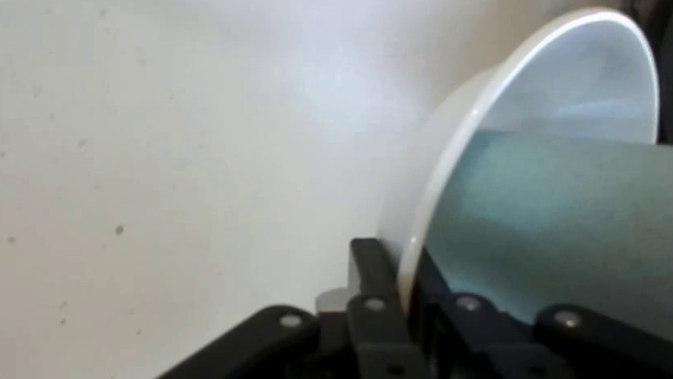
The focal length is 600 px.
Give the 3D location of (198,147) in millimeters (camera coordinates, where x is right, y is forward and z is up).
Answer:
(-45, 193, 14)

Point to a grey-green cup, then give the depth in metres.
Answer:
[610,227], 0.144 metres

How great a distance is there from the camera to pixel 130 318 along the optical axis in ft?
0.61

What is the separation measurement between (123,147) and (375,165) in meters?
0.12

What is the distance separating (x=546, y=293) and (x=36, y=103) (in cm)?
13.9

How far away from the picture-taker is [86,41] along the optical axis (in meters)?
0.16

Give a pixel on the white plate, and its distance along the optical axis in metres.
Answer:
[587, 90], 0.198 metres

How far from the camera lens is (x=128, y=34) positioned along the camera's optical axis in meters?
0.17

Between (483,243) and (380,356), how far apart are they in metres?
0.07

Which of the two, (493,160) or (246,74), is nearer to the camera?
(493,160)

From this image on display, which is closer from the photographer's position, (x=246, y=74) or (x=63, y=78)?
(x=63, y=78)

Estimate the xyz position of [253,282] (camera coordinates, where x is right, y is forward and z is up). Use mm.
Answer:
(-32, 223, -35)

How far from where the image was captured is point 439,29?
0.27 meters

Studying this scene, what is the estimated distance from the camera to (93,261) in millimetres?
173

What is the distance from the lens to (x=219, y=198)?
203 millimetres

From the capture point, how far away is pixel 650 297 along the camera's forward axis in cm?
13.3

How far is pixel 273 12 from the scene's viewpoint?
0.668 ft
